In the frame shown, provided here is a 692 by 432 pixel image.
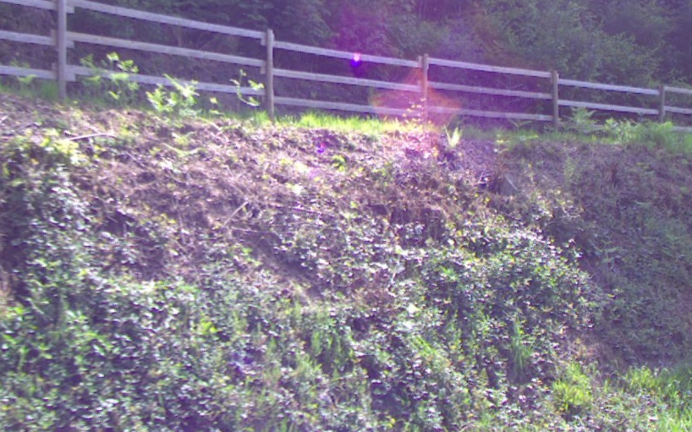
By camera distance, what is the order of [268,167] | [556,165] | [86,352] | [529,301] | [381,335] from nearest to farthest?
[86,352] < [381,335] < [268,167] < [529,301] < [556,165]

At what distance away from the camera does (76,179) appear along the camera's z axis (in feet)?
21.5

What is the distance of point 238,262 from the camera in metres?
7.08

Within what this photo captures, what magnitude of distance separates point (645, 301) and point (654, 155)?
4150 mm

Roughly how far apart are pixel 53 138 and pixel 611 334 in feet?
20.2

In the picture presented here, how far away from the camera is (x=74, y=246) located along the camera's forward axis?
5.97 meters

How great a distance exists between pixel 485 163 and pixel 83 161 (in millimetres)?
5638

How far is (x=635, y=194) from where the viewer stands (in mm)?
12081

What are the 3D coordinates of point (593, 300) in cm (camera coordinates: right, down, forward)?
(276, 92, 967)

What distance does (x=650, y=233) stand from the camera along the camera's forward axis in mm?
11214

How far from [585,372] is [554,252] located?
1.91 meters

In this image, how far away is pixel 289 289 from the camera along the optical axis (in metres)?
7.10

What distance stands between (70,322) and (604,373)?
5.58 m

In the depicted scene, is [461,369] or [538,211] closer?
[461,369]

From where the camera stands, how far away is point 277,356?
6421mm

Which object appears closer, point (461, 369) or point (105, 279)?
point (105, 279)

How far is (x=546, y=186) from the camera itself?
1063 cm

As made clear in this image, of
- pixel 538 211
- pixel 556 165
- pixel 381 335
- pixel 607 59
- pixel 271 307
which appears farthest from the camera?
pixel 607 59

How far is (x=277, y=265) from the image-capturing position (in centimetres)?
733

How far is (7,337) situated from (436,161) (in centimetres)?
591

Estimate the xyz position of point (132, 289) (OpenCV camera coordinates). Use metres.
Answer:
(-1.56, 0.52, 5.99)

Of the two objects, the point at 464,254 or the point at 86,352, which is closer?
the point at 86,352

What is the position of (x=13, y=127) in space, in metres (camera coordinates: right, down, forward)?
(-2.50, -0.65, 6.16)
